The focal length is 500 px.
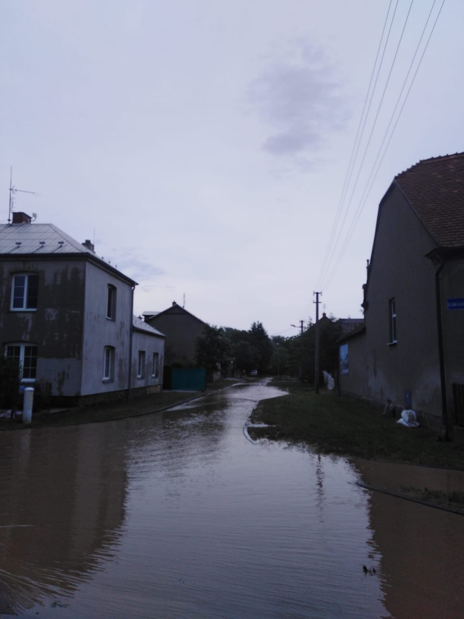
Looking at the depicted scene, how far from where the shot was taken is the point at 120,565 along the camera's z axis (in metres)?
4.51

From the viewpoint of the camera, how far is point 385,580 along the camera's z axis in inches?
167

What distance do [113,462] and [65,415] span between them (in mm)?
8831

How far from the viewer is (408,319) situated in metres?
15.4

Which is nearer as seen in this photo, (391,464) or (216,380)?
(391,464)

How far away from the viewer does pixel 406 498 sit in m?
6.64

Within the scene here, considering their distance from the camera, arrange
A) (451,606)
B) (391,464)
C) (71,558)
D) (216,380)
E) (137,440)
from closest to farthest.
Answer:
(451,606), (71,558), (391,464), (137,440), (216,380)

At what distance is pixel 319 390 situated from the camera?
38.8 meters

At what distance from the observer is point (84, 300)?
19734mm

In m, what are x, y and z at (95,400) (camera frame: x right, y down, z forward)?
(-5.78, 3.84, 21.09)

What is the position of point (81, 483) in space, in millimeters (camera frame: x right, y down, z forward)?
(-2347, 2705, 7773)

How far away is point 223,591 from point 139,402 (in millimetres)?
20673

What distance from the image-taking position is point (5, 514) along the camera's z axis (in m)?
6.04

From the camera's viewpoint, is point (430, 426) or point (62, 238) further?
point (62, 238)

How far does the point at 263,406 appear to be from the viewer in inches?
854

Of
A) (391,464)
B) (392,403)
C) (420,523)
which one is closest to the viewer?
(420,523)

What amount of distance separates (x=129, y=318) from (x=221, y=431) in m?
13.9

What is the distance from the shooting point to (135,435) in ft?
42.7

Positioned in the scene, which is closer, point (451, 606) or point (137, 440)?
point (451, 606)

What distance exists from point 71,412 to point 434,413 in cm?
1235

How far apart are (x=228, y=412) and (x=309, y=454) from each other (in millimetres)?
9338

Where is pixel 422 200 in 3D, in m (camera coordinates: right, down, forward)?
(5.58, -3.18, 14.61)

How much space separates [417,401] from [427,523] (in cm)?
933
